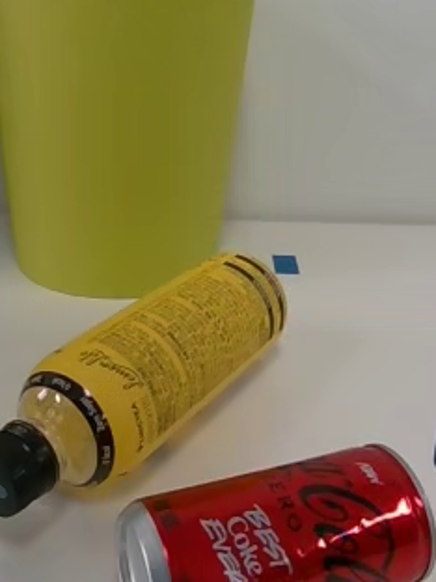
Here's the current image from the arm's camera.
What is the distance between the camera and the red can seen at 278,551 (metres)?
approximately 0.251 metres

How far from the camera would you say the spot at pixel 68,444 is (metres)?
approximately 0.302 metres

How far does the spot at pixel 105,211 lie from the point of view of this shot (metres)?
approximately 0.484 metres

